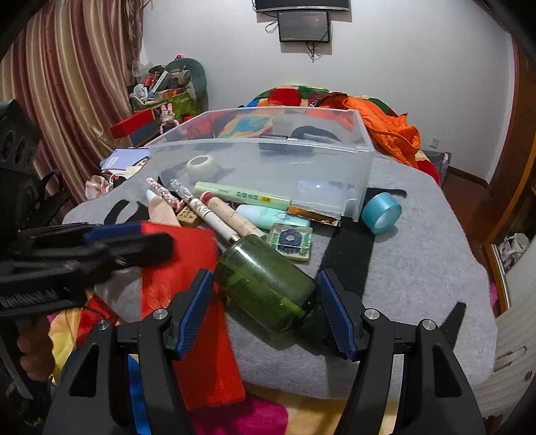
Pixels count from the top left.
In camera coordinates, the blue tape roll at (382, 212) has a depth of 162 mm.
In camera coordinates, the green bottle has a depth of 106 mm.
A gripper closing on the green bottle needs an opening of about 39 mm.
